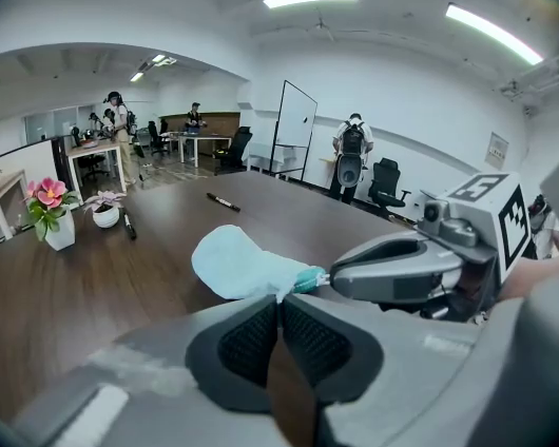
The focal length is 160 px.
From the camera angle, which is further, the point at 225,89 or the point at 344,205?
the point at 225,89

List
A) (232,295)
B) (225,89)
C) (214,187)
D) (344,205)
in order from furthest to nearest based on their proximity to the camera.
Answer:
(225,89) → (344,205) → (214,187) → (232,295)

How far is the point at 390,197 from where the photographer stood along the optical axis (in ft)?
7.00

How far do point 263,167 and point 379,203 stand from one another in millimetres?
2447

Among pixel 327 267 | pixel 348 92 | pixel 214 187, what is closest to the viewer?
pixel 327 267

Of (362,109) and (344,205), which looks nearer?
(344,205)

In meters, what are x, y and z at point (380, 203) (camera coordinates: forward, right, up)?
(2.232, 1.562, 0.290)

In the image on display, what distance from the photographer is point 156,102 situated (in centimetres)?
350.4

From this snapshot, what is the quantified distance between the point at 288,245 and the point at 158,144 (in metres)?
5.75

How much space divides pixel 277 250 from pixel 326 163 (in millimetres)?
2987

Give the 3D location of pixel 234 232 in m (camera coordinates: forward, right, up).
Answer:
(0.222, -0.064, -0.013)

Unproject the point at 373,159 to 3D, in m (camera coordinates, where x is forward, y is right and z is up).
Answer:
(2.452, 1.669, 1.108)

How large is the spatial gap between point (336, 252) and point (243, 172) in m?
0.62

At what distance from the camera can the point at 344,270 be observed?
0.13 metres

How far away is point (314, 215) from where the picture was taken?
1.571 feet

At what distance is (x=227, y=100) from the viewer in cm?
319.0

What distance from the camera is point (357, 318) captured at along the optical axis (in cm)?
6.7

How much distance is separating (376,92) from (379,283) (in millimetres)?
3238

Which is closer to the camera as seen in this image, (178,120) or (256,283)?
(256,283)

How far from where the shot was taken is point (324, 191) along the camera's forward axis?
3104 mm

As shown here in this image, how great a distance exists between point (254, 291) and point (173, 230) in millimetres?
232

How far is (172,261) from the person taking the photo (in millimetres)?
233

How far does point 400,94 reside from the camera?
175.5 cm
